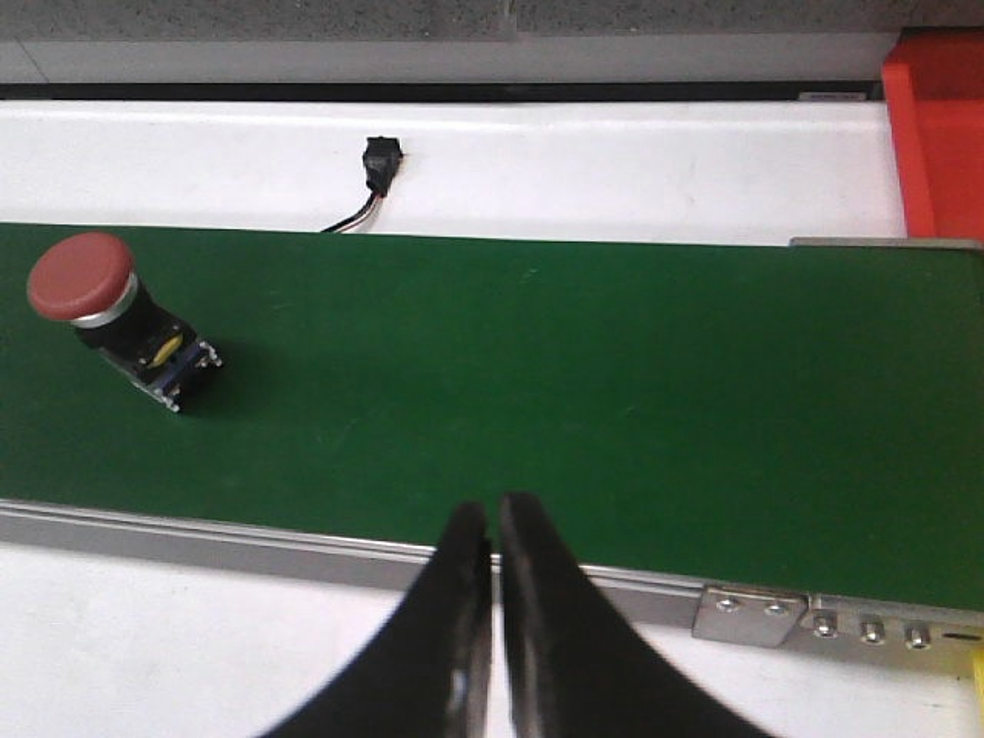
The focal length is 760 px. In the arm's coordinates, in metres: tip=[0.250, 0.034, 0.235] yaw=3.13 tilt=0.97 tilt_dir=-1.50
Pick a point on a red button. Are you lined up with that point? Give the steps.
Red button: pixel (80, 277)
Where the gripper would land if lowered straight down: (574, 727)
Error right in the picture: about -0.158 m
Error up in the picture: about 0.136 m
Picture right, in the arm's axes = (cos(yaw), sin(yaw)) = (cos(3.13), sin(3.13)) = (-1.000, 0.012)
Picture up, in the arm's axes = (-sin(yaw), cos(yaw)) = (-0.012, -1.000)
Move = error right * picture right + error up * picture up = -0.158 * (-1.000, 0.012) + 0.136 * (-0.012, -1.000) = (0.156, -0.138) m
New position = tip + move = (0.250, 0.034) + (0.156, -0.138) = (0.406, -0.104) m
Distance to move = sqrt(0.156^2 + (-0.138)^2) = 0.208 m
Lined up (within 0.02 m)? 0.208 >= 0.02, so no
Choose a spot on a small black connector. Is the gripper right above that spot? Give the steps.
Small black connector: pixel (380, 157)
Where the gripper would land if lowered straight down: (574, 727)
Error right in the picture: about -0.098 m
Error up in the picture: about 0.332 m
Picture right, in the arm's axes = (cos(yaw), sin(yaw)) = (cos(3.13), sin(3.13)) = (-1.000, 0.012)
Picture up, in the arm's axes = (-sin(yaw), cos(yaw)) = (-0.012, -1.000)
Move = error right * picture right + error up * picture up = -0.098 * (-1.000, 0.012) + 0.332 * (-0.012, -1.000) = (0.094, -0.333) m
New position = tip + move = (0.250, 0.034) + (0.094, -0.333) = (0.344, -0.299) m
Distance to move = sqrt(0.094^2 + (-0.333)^2) = 0.346 m
Lined up (within 0.02 m)? 0.346 >= 0.02, so no
